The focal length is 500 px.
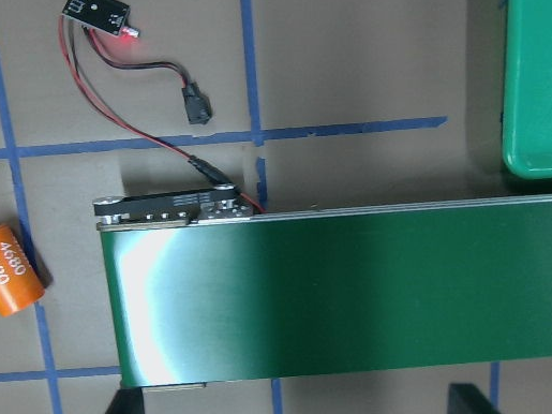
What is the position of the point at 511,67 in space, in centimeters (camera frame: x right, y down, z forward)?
(21.5, -12.7, 46.6)

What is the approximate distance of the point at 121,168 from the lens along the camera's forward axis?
485 millimetres

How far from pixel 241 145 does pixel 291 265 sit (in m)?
0.131

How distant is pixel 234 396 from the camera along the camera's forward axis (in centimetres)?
53.9

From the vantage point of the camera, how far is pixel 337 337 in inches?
17.75

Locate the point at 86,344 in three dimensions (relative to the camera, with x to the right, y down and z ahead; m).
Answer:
(-0.202, 0.147, 0.518)

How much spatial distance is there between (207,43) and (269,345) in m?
0.286

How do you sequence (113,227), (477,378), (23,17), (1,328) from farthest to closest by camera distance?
(477,378)
(1,328)
(23,17)
(113,227)

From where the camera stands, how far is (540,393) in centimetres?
55.7

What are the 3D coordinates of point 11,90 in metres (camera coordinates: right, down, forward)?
(-0.252, -0.111, 0.465)

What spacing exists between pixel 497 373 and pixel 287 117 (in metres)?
0.361

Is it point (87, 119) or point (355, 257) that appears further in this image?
point (87, 119)

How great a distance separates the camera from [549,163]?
0.487 meters

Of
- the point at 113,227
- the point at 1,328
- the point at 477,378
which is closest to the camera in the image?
the point at 113,227

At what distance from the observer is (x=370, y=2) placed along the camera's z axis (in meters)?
0.470

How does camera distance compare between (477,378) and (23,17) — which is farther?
(477,378)

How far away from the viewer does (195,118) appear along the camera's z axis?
0.471m

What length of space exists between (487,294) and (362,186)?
0.151 meters

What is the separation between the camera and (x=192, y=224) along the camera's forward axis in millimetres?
433

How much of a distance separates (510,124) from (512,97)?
0.083 feet

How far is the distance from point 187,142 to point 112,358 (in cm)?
24.6

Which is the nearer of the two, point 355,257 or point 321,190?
point 355,257

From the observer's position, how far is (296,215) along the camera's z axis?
1.433 ft
